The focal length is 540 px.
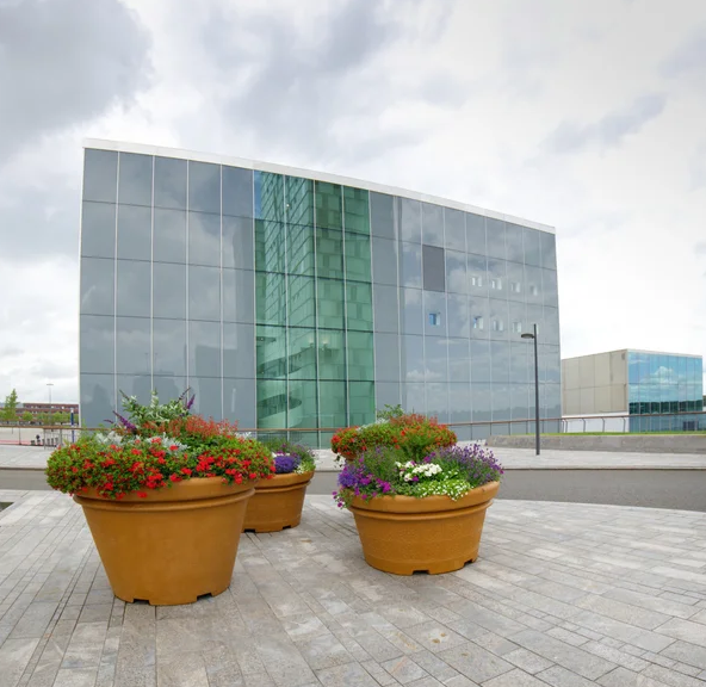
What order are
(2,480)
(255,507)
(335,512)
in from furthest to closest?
(2,480)
(335,512)
(255,507)

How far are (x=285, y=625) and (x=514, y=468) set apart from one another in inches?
459

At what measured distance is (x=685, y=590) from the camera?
13.4 feet

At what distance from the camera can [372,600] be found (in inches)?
158

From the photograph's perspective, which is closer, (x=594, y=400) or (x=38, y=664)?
(x=38, y=664)

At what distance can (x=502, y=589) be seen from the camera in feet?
13.7

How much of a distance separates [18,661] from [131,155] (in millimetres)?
19129

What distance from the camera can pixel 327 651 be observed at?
315 cm

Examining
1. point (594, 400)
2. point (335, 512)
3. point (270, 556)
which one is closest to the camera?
point (270, 556)

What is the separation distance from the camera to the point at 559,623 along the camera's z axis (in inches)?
138

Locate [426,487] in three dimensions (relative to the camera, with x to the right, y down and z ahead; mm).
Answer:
(618, 1210, 4556)

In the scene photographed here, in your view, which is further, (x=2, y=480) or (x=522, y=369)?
(x=522, y=369)

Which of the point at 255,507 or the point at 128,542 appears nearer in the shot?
the point at 128,542

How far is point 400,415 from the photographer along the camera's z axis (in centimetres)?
743

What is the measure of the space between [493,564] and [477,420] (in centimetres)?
2047

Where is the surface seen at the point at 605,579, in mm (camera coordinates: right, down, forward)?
(2057, 1920, 4406)

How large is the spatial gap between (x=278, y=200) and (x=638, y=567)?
18.9 meters

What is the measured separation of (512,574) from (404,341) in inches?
740

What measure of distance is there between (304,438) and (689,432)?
47.4 ft

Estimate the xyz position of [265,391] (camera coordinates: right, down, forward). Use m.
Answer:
(-3.32, 1.82, 20.46)

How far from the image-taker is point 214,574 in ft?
13.3

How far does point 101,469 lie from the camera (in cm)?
360

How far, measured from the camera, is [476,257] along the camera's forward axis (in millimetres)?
25493
